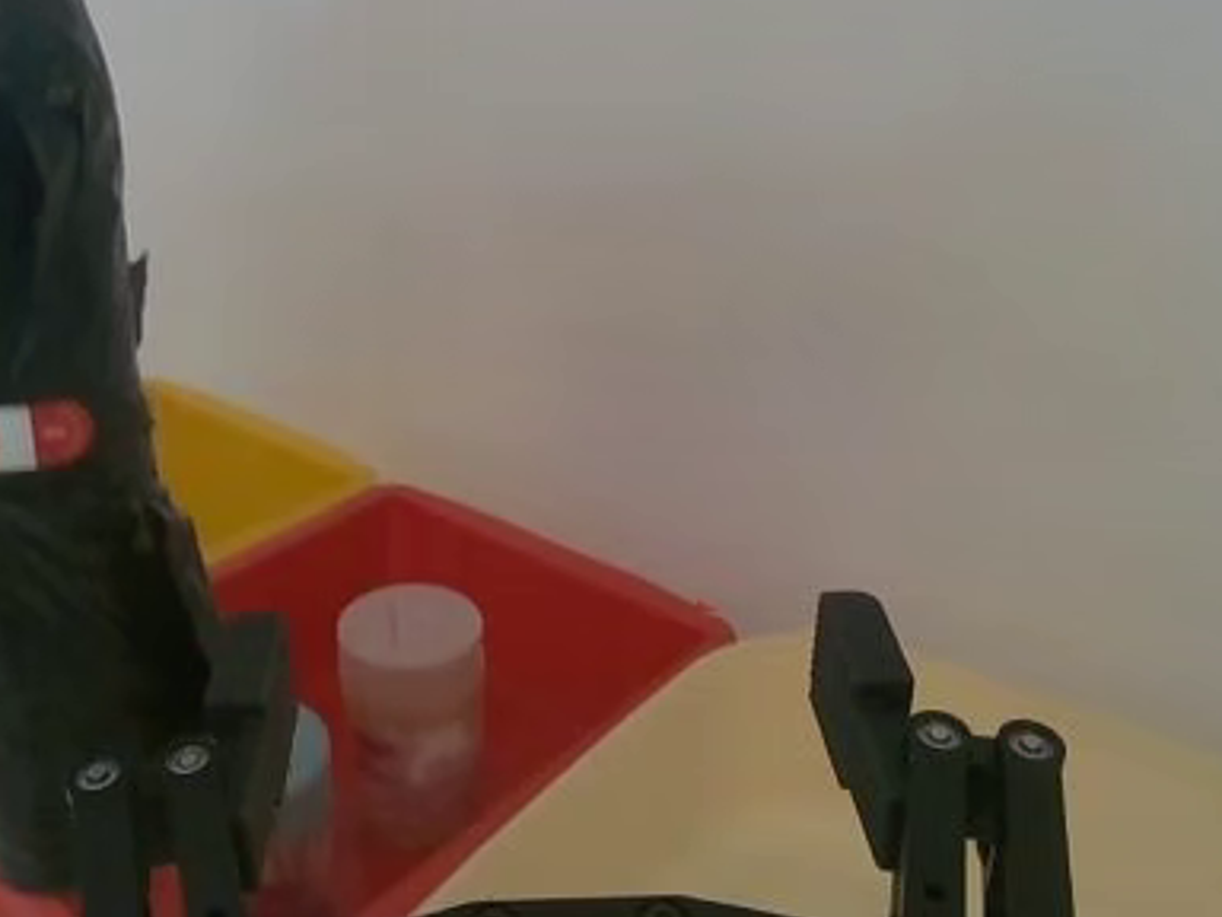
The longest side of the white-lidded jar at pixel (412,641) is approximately eighty-nine millimetres.
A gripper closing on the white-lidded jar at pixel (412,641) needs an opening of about forty-five millimetres.
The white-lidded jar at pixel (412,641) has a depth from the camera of four hundred twenty millimetres.
